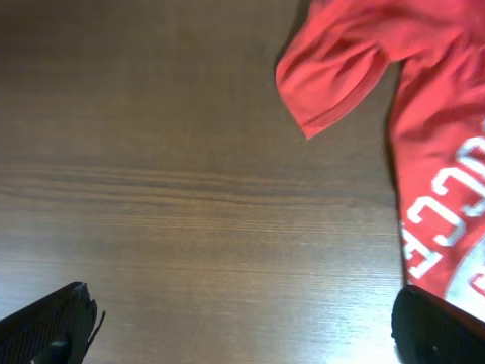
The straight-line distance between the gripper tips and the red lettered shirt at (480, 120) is 30.8 centimeters.
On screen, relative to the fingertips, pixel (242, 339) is lower.
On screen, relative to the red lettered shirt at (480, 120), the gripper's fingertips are lower.
